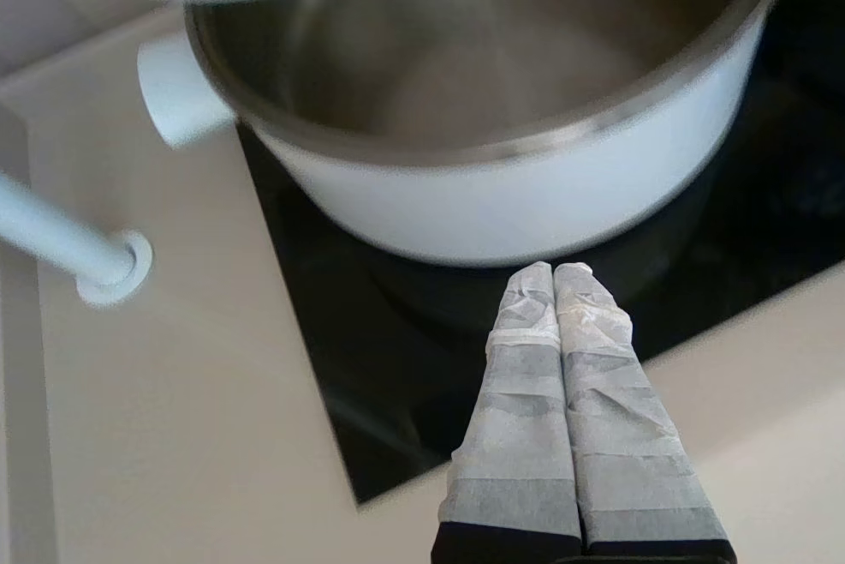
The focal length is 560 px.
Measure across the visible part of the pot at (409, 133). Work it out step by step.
Real size: about 31.6 cm
Edge pixels: (161, 133), (724, 133)
Size in pixels = 724 - 161 = 563 px
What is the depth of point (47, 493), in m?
0.315
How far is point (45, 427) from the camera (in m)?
0.334
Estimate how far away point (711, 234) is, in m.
0.337
